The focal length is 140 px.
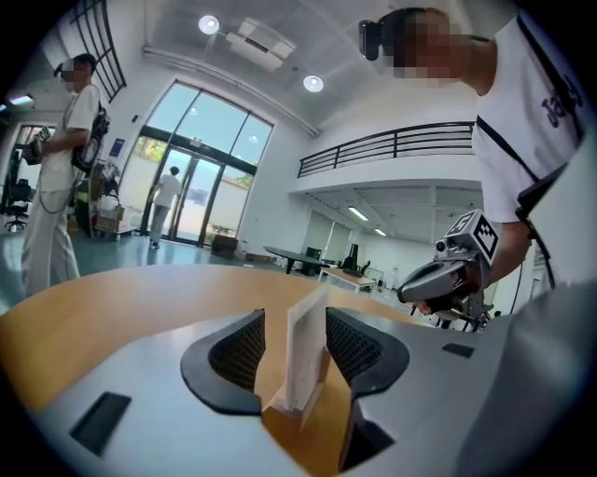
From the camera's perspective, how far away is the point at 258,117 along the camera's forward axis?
3.12 meters

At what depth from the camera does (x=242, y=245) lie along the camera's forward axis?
3303mm

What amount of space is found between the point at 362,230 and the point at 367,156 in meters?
4.26

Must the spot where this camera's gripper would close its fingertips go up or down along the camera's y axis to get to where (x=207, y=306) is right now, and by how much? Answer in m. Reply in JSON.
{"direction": "down", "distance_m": 0.076}

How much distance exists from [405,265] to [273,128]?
6413 mm

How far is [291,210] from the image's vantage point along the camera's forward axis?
418.8 cm

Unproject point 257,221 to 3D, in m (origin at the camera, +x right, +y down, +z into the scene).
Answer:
(-1.024, -0.588, 3.647)

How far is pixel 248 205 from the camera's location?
3.42 metres

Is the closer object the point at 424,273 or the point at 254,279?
the point at 424,273

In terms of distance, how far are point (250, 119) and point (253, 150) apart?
3.039 feet

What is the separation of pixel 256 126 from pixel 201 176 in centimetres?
206.3

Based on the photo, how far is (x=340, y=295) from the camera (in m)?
0.50

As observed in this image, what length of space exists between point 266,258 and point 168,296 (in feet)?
12.44

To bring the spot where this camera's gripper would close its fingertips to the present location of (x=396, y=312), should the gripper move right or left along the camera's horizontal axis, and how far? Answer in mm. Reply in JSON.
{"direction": "right", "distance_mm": 365}

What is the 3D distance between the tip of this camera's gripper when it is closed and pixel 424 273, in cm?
20.0

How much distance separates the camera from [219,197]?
3154 mm

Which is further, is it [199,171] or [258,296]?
[199,171]

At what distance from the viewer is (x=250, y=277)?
0.44 meters

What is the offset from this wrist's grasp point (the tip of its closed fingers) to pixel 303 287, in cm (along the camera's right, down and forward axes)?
(1.7, 10.3, 37.9)

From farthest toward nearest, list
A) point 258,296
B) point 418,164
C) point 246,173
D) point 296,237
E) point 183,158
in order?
point 296,237 → point 246,173 → point 183,158 → point 418,164 → point 258,296

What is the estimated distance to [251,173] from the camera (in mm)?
3451

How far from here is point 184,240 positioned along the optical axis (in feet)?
9.27

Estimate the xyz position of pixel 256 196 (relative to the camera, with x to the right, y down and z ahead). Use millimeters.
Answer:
(-1049, -1228, 3483)

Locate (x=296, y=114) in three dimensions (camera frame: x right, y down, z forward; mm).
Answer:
(-13, -3627, 3145)

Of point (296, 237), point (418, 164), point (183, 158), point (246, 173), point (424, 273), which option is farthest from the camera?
point (296, 237)

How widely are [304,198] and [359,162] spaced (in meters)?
2.11

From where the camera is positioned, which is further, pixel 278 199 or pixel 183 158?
pixel 278 199
